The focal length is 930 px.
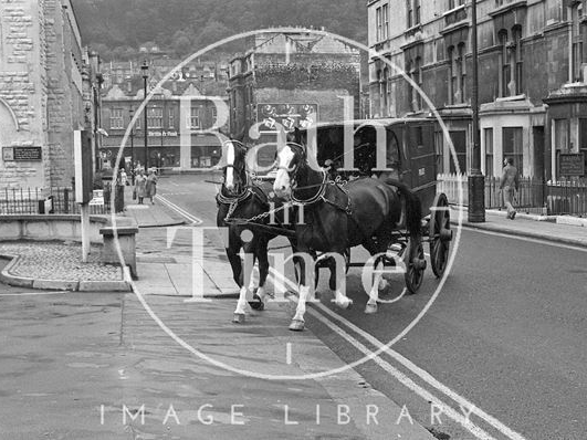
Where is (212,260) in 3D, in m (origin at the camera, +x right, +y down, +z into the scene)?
(-1.68, 0.84, 19.32)

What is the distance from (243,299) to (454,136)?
95.5ft

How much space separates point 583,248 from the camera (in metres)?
20.4

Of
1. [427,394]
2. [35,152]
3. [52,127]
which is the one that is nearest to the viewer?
[427,394]

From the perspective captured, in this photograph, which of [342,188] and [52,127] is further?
[52,127]

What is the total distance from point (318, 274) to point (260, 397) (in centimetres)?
748

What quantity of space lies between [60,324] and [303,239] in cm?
312

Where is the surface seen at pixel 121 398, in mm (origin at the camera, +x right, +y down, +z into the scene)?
(-1384, 1433, 7431)

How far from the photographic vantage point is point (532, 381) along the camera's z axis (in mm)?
8439

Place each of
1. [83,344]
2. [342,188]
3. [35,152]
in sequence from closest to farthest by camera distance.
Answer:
[83,344]
[342,188]
[35,152]

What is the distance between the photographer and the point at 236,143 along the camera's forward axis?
11.5m

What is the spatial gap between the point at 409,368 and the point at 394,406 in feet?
4.46

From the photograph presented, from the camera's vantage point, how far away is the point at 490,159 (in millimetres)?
35560

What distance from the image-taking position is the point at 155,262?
1845 centimetres

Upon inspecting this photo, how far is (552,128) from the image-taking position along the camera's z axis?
2875cm

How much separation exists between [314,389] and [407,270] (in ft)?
17.3

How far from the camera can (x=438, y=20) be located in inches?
1665

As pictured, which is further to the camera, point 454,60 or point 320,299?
point 454,60

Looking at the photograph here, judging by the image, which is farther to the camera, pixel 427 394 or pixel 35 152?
pixel 35 152

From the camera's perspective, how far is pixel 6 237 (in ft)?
76.9

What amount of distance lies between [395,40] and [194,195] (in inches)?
600

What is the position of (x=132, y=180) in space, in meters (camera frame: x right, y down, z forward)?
(-13.14, -3.20, 75.40)

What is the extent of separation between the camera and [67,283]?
14418 millimetres
